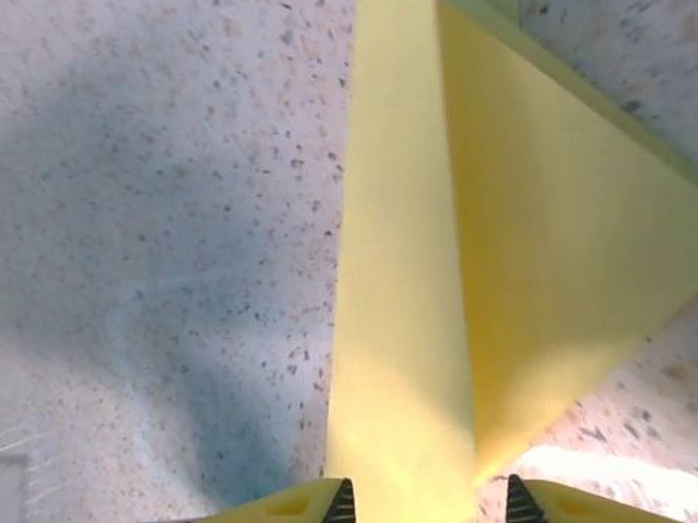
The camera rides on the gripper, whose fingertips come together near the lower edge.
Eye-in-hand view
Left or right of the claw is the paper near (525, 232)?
Right
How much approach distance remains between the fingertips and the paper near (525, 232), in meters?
~0.036 m
